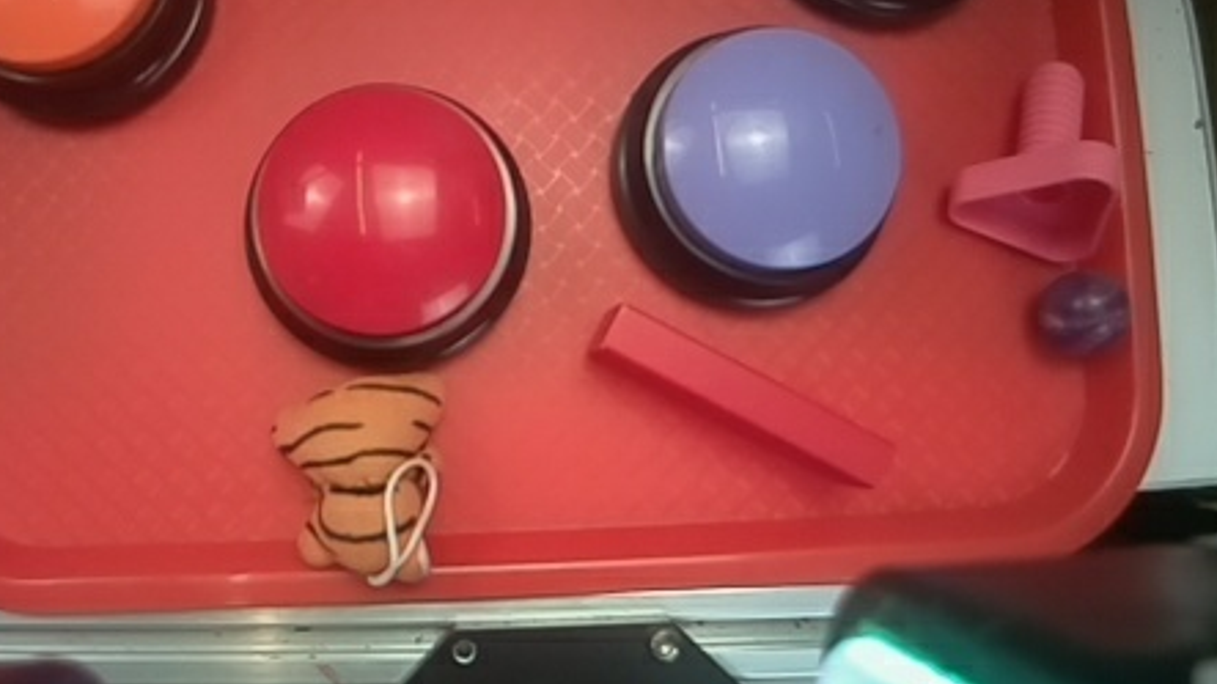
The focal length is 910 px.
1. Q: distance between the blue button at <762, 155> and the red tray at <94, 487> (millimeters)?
Just about 230 millimeters.
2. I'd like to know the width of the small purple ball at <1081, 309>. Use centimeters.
roughly 2.9 centimeters
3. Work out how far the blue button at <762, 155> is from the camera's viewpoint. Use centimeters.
Roughly 25.9 centimeters from the viewpoint.
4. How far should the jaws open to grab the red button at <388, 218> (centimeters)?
Looks like 7.7 centimeters.
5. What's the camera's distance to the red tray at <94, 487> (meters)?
The red tray at <94, 487> sits about 0.289 meters away.
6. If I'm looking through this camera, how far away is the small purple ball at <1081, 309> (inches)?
Close to 10.9 inches.
